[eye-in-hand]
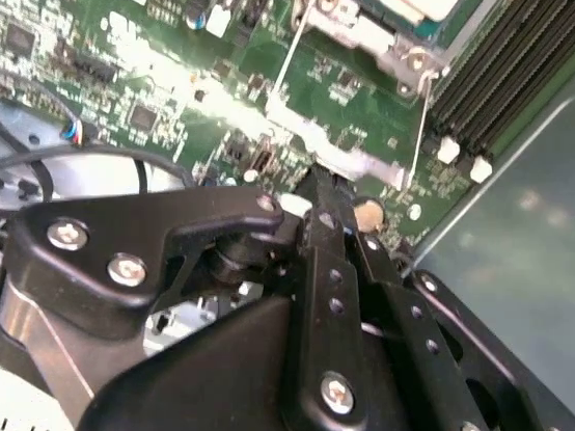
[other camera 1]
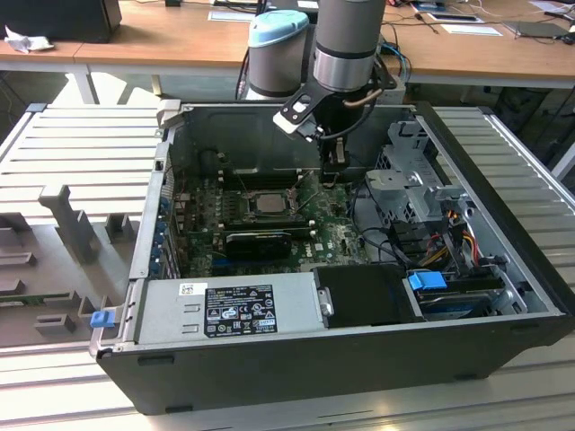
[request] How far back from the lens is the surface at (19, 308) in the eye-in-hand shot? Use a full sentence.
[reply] The distance from the camera to the surface at (19, 308) in the eye-in-hand shot is 2.7 inches.
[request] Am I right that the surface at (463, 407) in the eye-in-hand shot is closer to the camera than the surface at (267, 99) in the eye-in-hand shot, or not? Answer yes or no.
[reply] Yes.
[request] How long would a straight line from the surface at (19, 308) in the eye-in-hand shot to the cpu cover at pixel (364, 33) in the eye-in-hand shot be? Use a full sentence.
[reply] The segment joining the surface at (19, 308) in the eye-in-hand shot and the cpu cover at pixel (364, 33) in the eye-in-hand shot has a length of 6.2 inches.
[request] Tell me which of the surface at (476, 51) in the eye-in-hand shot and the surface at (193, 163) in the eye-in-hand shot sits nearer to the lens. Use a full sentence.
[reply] Of the surface at (193, 163) in the eye-in-hand shot and the surface at (476, 51) in the eye-in-hand shot, the one nearer the lens is the surface at (476, 51) in the eye-in-hand shot.
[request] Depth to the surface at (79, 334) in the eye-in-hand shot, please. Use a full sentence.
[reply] Looking through the camera, the surface at (79, 334) in the eye-in-hand shot is about 2.6 inches away.
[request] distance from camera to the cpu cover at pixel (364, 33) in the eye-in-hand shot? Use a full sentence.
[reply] The cpu cover at pixel (364, 33) in the eye-in-hand shot sits 6.7 inches from the camera.
